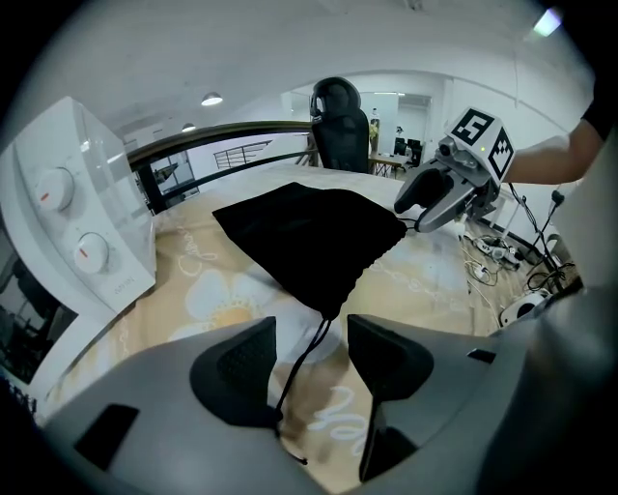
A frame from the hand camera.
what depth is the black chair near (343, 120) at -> 45.3 centimetres
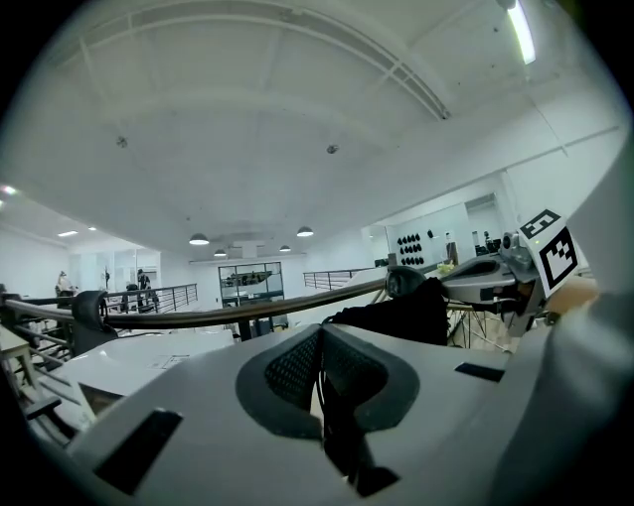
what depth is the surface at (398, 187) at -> 276.5 centimetres
